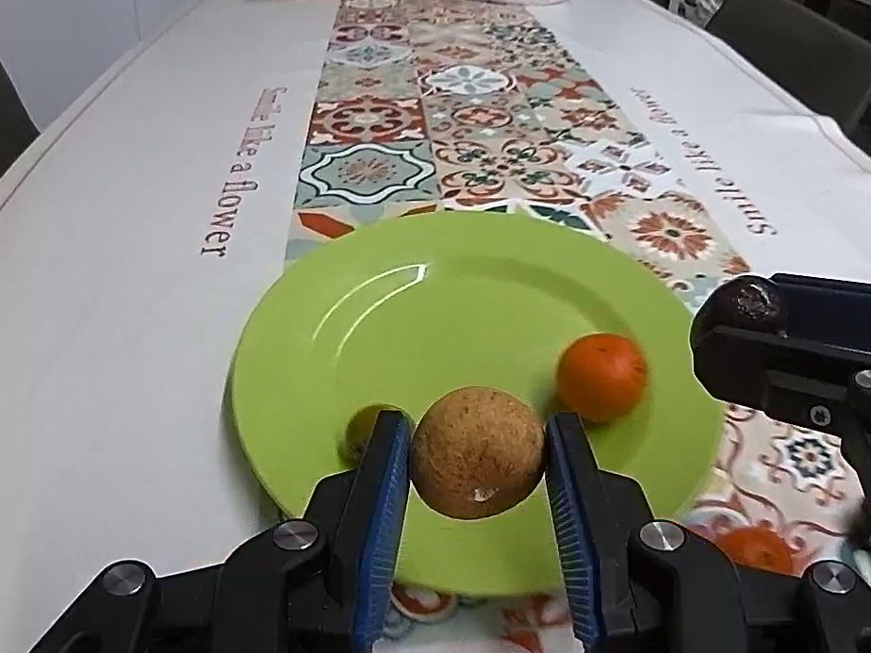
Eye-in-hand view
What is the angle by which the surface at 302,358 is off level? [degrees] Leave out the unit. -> 23
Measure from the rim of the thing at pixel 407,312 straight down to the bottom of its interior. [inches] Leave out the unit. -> 0.6
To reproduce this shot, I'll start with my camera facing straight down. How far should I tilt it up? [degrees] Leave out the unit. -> 45
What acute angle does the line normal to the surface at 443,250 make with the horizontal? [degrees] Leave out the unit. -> 71
